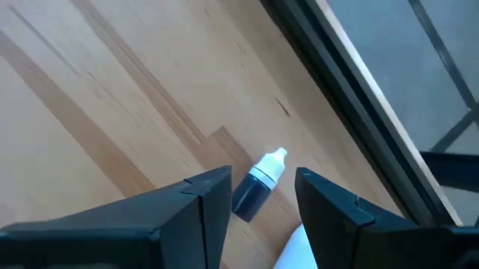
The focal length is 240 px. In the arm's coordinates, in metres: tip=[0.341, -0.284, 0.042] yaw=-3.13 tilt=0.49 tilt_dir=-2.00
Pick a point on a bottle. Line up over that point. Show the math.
Bottle: pixel (258, 183)
Spot straight below the gripper: (248, 171)
Offset right in the image ≈ 0.005 m
Offset up in the image ≈ -0.006 m
Image right, in the arm's axes = (cos(yaw), sin(yaw)) = (cos(-3.13), sin(-3.13)) = (-1.000, -0.012)
Image up, in the arm's axes = (-sin(yaw), cos(yaw)) = (0.012, -1.000)
Move = offset right × image right + offset up × image up = 0.005 × (-1.000, -0.012) + (-0.006) × (0.012, -1.000) = (-0.005, 0.006) m
New position = tip + move = (0.341, -0.284) + (-0.005, 0.006) = (0.336, -0.278) m
Length of the move = √((-0.005)² + 0.006²) = 0.008 m
Lined up already (within 0.02 m)? 0.008 < 0.02, so yes
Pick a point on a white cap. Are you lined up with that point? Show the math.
White cap: pixel (270, 164)
Spot straight below the gripper: (248, 171)
Offset right in the image ≈ 0.012 m
Offset up in the image ≈ 0.004 m
Image right, in the arm's axes = (cos(yaw), sin(yaw)) = (cos(-3.13), sin(-3.13)) = (-1.000, -0.012)
Image up, in the arm's axes = (-sin(yaw), cos(yaw)) = (0.012, -1.000)
Move = offset right × image right + offset up × image up = 0.012 × (-1.000, -0.012) + 0.004 × (0.012, -1.000) = (-0.012, -0.004) m
New position = tip + move = (0.341, -0.284) + (-0.012, -0.004) = (0.329, -0.288) m
Length of the move = √((-0.012)² + (-0.004)²) = 0.013 m
Lined up (within 0.02 m)? 0.013 < 0.02, so yes
